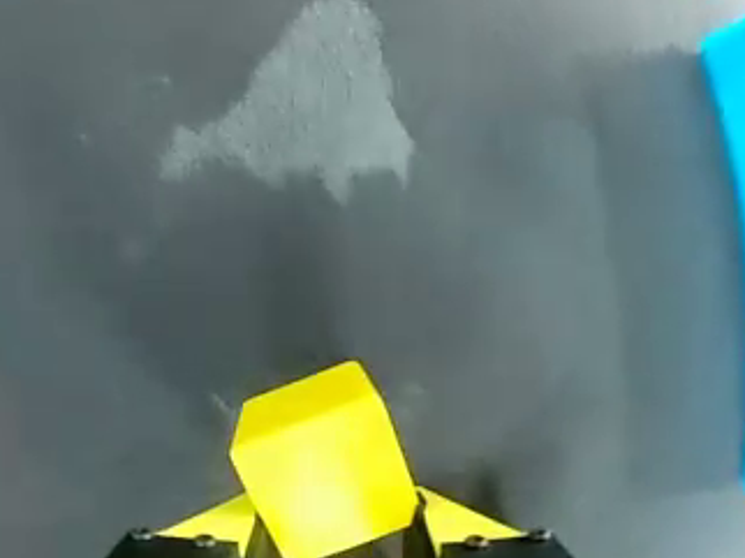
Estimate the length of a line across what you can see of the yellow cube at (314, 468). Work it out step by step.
True size ≈ 3.1 cm
Endpoints: (249, 493), (396, 437)
Size in the image = √((396 − 249)² + (493 − 437)²) = 157 px
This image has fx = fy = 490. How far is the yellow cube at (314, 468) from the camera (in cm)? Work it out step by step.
Depth = focal length × true size ÷ size in the image = 490 × 3.1 ÷ 157 = 9.7 cm
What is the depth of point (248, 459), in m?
0.090
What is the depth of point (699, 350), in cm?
15.9
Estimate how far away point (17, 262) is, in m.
0.113
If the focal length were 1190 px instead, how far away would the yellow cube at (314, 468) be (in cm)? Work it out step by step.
Depth = focal length × true size ÷ size in the image = 1190 × 3.1 ÷ 157 = 23.5 cm
